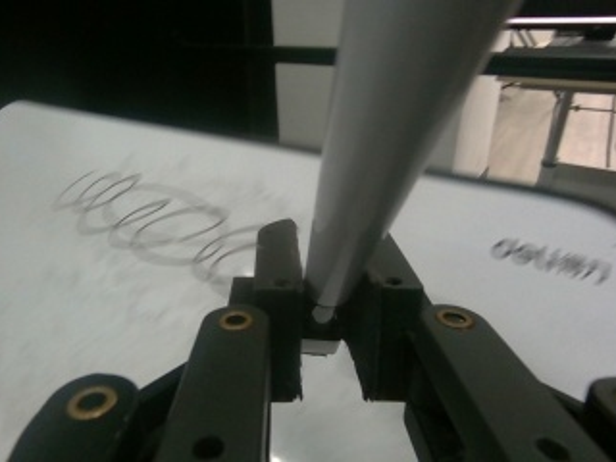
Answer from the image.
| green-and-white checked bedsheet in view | no |
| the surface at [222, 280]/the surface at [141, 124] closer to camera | the surface at [222, 280] |
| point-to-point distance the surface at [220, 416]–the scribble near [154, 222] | 6 inches |
